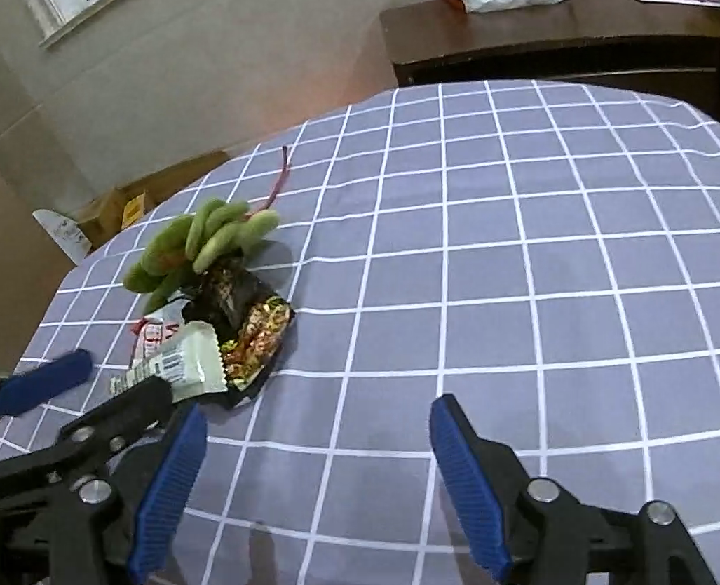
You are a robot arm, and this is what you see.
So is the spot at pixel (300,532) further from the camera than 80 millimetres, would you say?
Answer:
yes
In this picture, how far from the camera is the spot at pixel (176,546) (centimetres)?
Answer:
13.8 centimetres
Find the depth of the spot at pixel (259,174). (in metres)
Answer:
0.308 metres
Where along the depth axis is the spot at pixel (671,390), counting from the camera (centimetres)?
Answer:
12.7 centimetres
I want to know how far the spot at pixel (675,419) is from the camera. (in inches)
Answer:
4.7 inches
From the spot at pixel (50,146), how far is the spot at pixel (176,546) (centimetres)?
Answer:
136.6 centimetres
